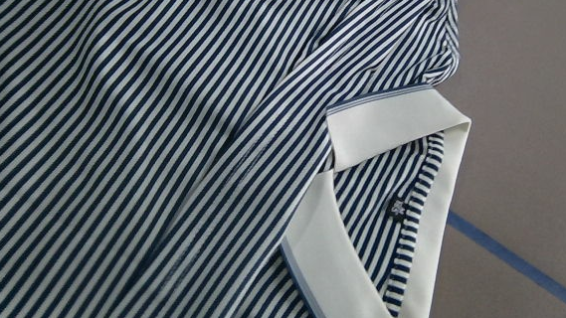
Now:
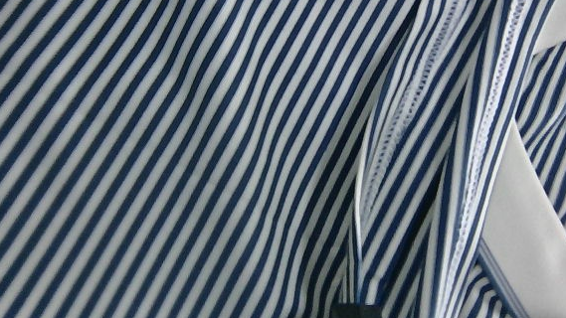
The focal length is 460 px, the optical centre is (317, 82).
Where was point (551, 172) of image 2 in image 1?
[371, 250]
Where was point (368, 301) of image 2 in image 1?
out of view
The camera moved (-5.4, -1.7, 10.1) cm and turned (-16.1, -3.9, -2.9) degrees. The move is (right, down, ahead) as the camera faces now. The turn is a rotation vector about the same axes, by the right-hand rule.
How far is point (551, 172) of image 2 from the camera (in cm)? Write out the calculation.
Match in image 1: (371, 250)
Lens distortion: small
Corrected for the turn = (371, 250) rotated by (16.1, 3.9, 2.9) degrees = (394, 118)
Disparity in x = 394 − 551 = -157 px
Pixels from centre = 394 − 317 = 77 px
Depth = (focal length × move right − pixels from centre × move ahead) / disparity = (460 × (-5.4) − 77 × 10.1) / (-157) = (-2484 − 777.7) / (-157) = -3261.7 / (-157) = 20.8 cm
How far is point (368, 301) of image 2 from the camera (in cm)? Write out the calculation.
Match in image 1: out of view, so can't triangulate
Depth by eye ≈ 16.6 cm
